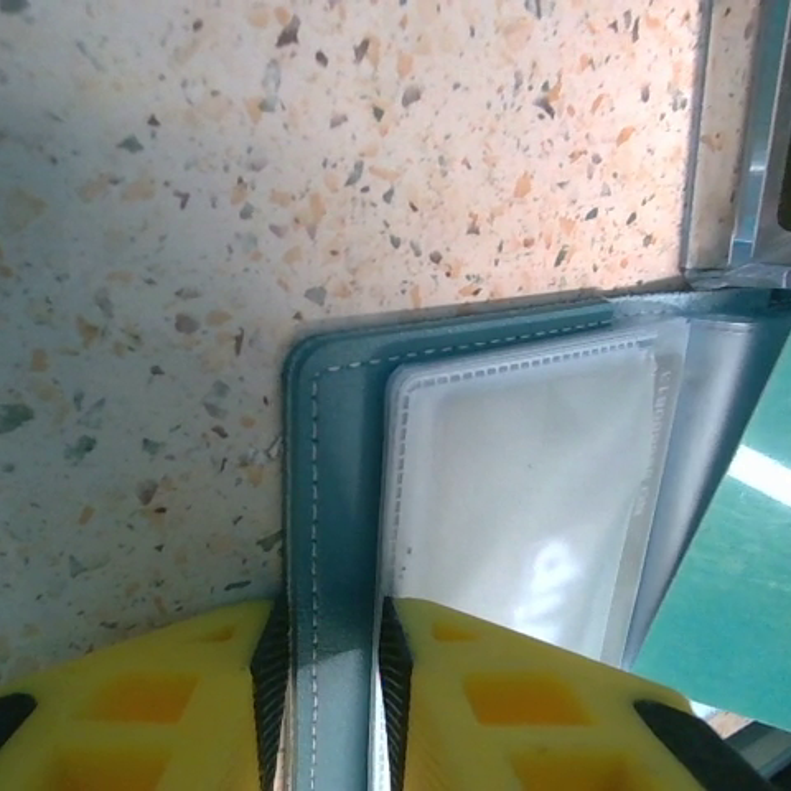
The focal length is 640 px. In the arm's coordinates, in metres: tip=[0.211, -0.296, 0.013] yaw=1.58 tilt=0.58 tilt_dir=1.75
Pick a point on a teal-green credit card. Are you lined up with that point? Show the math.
Teal-green credit card: pixel (760, 569)
Spot straight below the gripper: (331, 630)
Error right in the picture ≈ 0.079 m
Error up in the picture ≈ -0.007 m (as if seen from straight overhead; perspective puts the point's pixel above the landing spot)
Picture right, in the arm's axes = (cos(yaw), sin(yaw)) = (cos(1.58), sin(1.58)) = (-0.009, 1.000)
Picture up, in the arm's axes = (-sin(yaw), cos(yaw)) = (-1.000, -0.009)
Move = error right * picture right + error up * picture up = 0.079 * (-0.009, 1.000) + (-0.007) * (-1.000, -0.009) = (0.006, 0.079) m
Goal = tip + move = (0.211, -0.296) + (0.006, 0.079) = (0.217, -0.217) m
Distance to move = sqrt(0.006^2 + 0.079^2) = 0.079 m
Lined up (within 0.02 m)? 0.079 >= 0.02, so no
